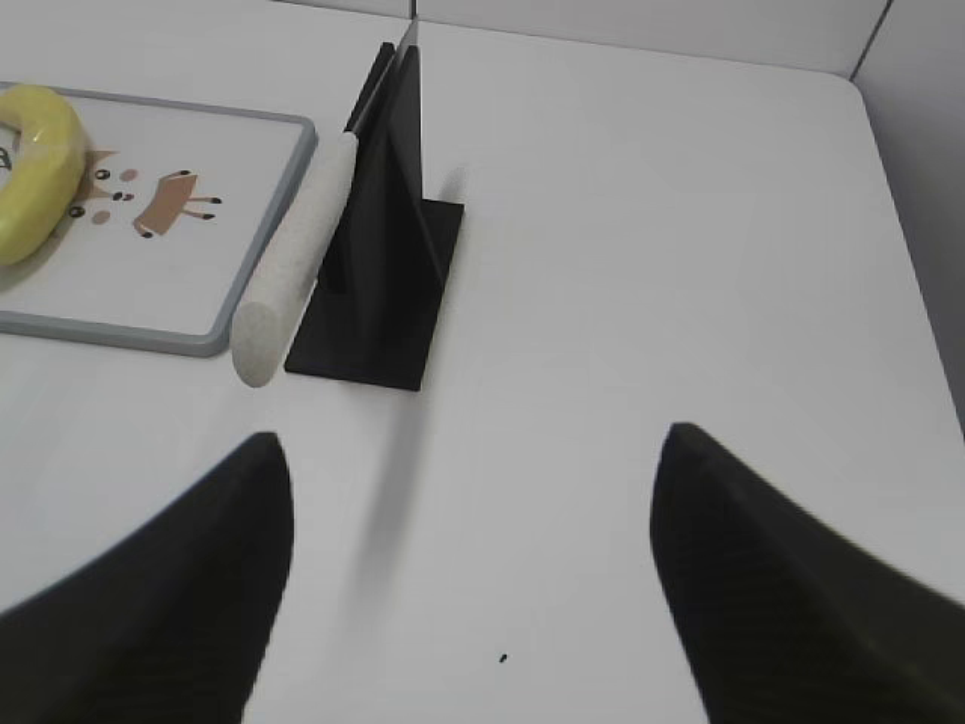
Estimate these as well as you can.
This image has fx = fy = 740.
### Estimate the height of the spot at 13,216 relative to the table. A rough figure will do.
roughly 4 centimetres

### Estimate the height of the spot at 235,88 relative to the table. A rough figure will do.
roughly 0 centimetres

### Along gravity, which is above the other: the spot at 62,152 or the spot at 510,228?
the spot at 62,152

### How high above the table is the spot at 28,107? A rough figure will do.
roughly 4 centimetres

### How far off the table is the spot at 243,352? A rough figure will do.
roughly 14 centimetres

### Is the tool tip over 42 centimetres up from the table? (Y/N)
N

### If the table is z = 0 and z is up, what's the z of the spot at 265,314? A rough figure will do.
roughly 15 centimetres

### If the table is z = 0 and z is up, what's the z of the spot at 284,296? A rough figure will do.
roughly 15 centimetres

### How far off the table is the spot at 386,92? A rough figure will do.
roughly 12 centimetres

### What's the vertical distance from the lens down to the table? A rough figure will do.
roughly 35 centimetres

